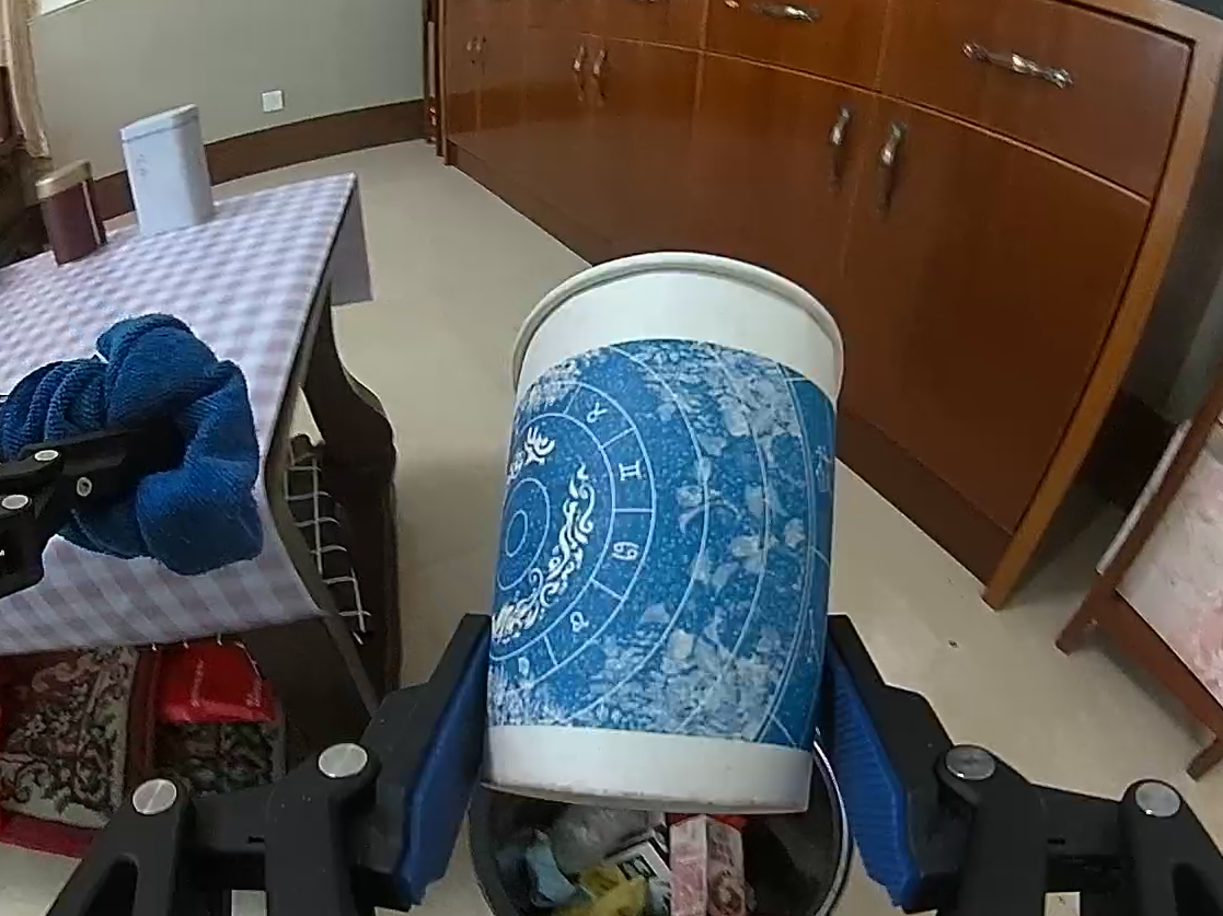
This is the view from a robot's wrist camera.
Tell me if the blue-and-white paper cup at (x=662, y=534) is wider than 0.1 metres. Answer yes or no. No.
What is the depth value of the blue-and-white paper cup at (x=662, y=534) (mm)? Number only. 91
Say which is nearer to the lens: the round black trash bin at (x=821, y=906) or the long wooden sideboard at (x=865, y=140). round black trash bin
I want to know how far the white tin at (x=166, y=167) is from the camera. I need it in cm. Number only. 50.3
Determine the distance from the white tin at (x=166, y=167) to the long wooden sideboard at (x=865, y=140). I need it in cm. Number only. 82.4
